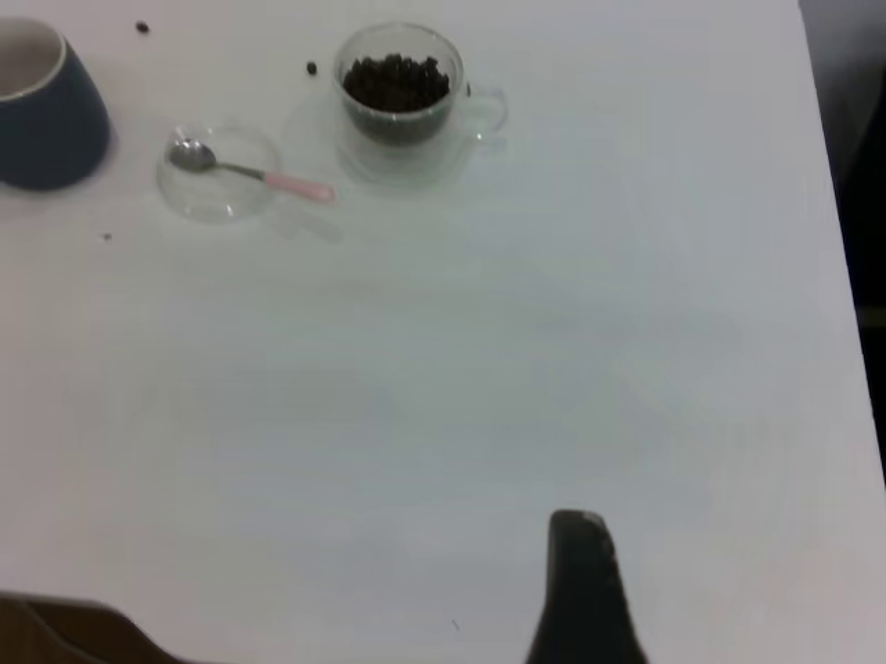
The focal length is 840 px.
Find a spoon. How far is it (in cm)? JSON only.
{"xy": [188, 152], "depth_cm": 60.2}
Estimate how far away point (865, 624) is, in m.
0.466
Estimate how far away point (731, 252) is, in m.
0.587
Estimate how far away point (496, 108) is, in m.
0.643
